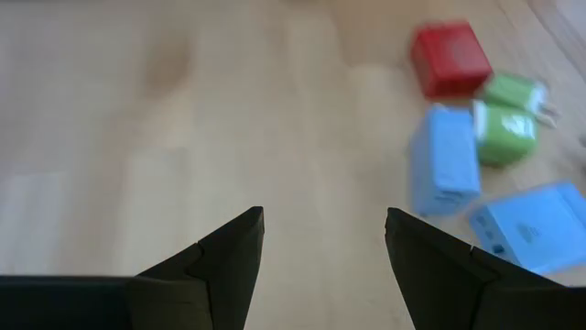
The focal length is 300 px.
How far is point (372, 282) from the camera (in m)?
0.185
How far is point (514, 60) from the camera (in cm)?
25.7
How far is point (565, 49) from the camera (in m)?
0.259
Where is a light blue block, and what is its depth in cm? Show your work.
Pixel: (529, 225)
Edge pixels: (522, 192), (546, 272)
Size in the image = √((546 − 522)² + (272 − 192)²) = 84 px
Real size ≈ 4.5 cm
Distance from the camera = focal length × real size ÷ size in the image = 300 × 4.5 ÷ 84 = 16.1 cm
